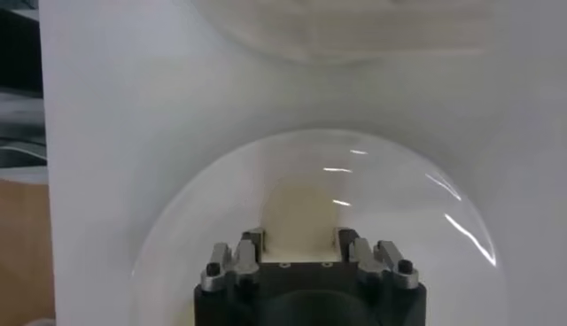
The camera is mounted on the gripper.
The spot at pixel column 454, row 100 is farther from the camera than the spot at pixel column 290, row 281 by 107 mm.
Relative to the camera, the spot at pixel column 220, row 121 sits at a depth of 244 mm.
Taking depth into account, the spot at pixel column 147, row 171 and the spot at pixel column 454, row 100 are 271 mm apart.
The estimated distance from the spot at pixel column 289, row 88 to the spot at pixel column 220, row 197 is 107 mm.
Straight-line distance, the spot at pixel column 57, row 145 to the spot at pixel column 220, row 121: 136 mm.
In this image, the depth of the spot at pixel column 289, row 88 is roughly 247 mm.
